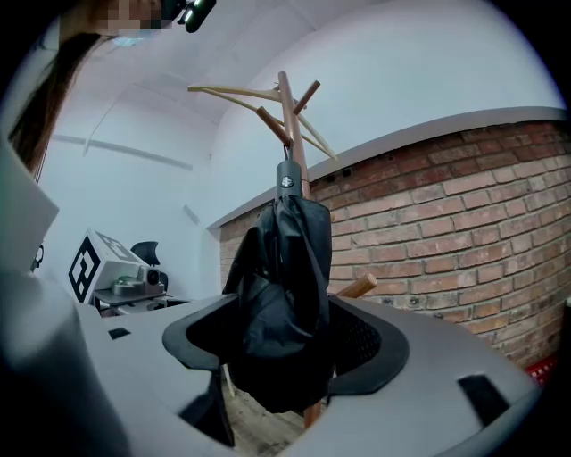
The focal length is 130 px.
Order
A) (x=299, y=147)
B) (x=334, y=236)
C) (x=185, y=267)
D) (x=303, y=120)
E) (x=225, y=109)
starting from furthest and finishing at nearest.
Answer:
(x=225, y=109), (x=185, y=267), (x=334, y=236), (x=303, y=120), (x=299, y=147)

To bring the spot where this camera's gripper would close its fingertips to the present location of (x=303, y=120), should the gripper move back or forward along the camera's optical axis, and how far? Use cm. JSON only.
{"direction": "forward", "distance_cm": 22.2}

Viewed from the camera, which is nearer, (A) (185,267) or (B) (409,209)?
(B) (409,209)

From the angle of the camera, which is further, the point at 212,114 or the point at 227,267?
the point at 212,114

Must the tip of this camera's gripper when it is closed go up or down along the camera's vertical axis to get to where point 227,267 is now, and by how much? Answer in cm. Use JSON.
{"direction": "down", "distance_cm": 28.8}

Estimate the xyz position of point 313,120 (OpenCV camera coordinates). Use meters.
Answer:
(0.126, -0.467, 0.490)

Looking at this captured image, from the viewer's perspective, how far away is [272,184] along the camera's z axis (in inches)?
24.03

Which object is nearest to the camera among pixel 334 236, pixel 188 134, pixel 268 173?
pixel 334 236

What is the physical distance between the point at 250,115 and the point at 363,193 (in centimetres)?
110.0

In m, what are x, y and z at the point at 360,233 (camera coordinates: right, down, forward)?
(0.281, 0.020, 0.458)

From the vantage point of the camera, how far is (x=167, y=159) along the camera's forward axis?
1.067 metres

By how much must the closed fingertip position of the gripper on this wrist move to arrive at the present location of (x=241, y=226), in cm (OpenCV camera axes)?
(-32.9, -6.7, 91.2)

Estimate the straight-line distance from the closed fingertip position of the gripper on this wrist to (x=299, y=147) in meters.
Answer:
0.235

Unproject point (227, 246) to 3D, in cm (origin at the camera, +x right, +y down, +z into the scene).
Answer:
(-51.3, 16.7, 114.3)

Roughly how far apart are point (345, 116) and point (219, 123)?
196.5cm

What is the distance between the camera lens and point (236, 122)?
1.084 m

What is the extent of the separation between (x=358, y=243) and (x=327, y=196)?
0.772 ft

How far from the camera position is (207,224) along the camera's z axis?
115.3 cm

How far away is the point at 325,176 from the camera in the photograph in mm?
584

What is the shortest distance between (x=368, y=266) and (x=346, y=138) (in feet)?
1.470

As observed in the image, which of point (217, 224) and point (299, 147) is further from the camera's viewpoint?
point (217, 224)

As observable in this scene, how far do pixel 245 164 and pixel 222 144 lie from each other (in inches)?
29.37

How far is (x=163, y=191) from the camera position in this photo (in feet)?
3.341

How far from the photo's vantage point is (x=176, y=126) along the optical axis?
1129 mm

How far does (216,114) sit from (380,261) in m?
2.399

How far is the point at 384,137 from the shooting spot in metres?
0.310

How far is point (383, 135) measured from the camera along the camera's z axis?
30.6 centimetres
